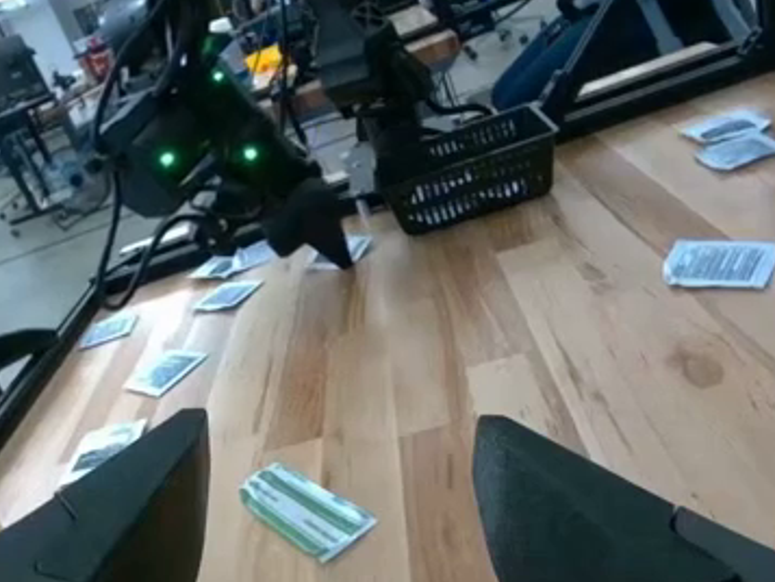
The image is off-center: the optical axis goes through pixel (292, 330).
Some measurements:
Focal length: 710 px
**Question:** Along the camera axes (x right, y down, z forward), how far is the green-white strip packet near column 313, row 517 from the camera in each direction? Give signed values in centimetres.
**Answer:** [1.1, 9.7, 36.0]

